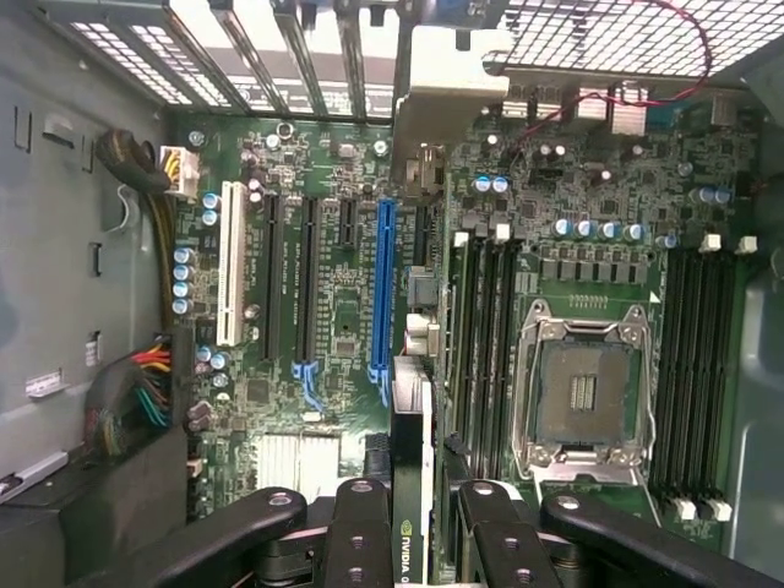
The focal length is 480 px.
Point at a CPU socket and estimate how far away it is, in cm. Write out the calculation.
Location: (583, 413)
Edge pixels: (580, 474), (589, 319)
Size in pixels = √((589 - 580)² + (474 - 319)²) = 155 px
True size ≈ 8.6 cm
Depth = focal length × true size / size in pixels = 480 × 8.6 / 155 = 26.6 cm
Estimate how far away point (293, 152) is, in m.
0.263
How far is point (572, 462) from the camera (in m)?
0.268
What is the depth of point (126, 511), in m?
0.190
